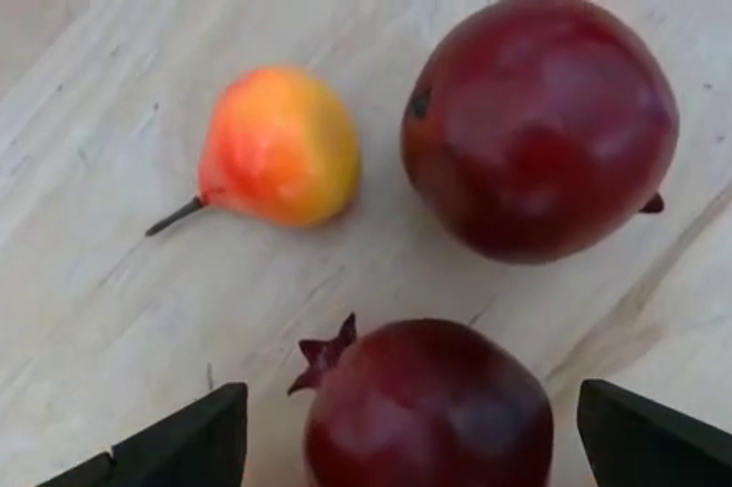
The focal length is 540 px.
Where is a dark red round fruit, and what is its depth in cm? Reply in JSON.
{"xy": [541, 125], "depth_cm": 8.4}
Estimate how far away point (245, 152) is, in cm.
10.2
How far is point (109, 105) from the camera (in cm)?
12.6
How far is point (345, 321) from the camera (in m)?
0.13
